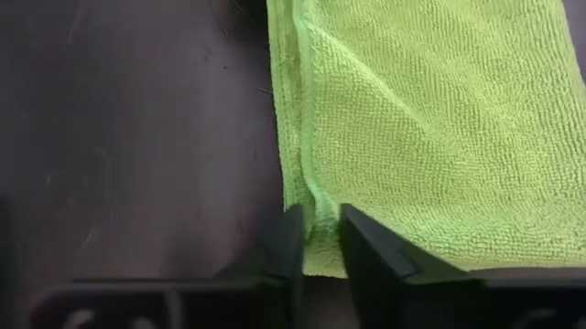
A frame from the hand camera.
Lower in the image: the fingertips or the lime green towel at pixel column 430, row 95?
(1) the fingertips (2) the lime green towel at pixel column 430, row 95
(1)
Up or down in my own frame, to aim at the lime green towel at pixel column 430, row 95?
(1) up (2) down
(1)
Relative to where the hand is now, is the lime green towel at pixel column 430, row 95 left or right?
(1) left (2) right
(2)
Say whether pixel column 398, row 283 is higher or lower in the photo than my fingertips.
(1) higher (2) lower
(2)
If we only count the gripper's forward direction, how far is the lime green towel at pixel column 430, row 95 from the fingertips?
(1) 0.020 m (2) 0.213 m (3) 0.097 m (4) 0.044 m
(4)
